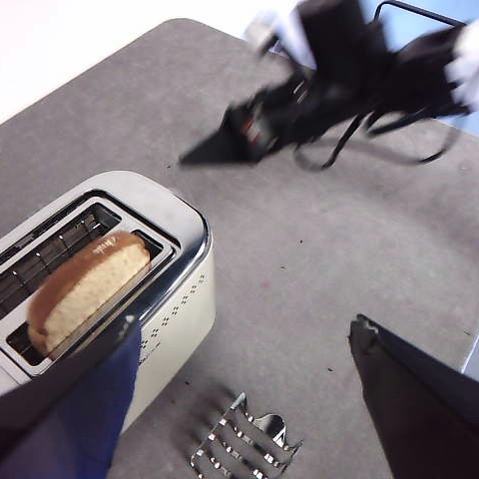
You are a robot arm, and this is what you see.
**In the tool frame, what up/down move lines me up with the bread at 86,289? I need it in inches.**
It's 3.4 inches down in the gripper's frame.

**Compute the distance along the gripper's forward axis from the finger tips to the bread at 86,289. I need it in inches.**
Still 7.7 inches.

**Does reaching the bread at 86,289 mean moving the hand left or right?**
The answer is left.

